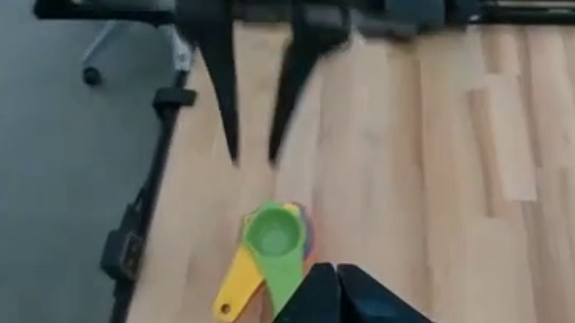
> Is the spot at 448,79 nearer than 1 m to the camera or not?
Yes
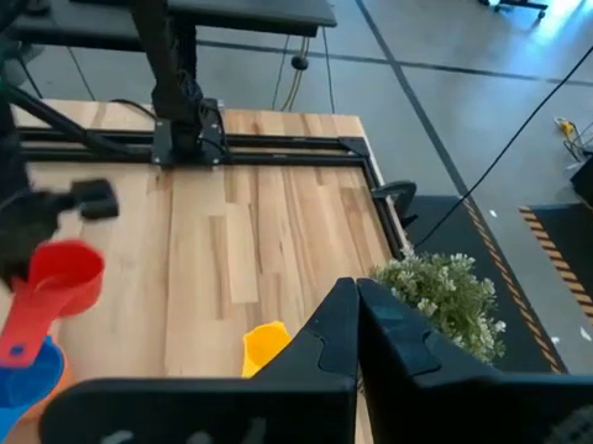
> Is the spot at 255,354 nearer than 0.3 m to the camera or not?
No
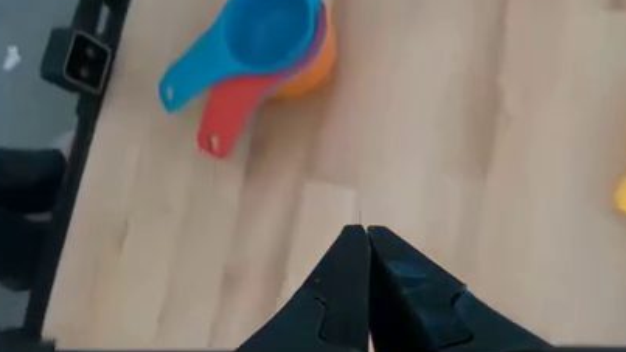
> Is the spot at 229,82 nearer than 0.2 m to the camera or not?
No
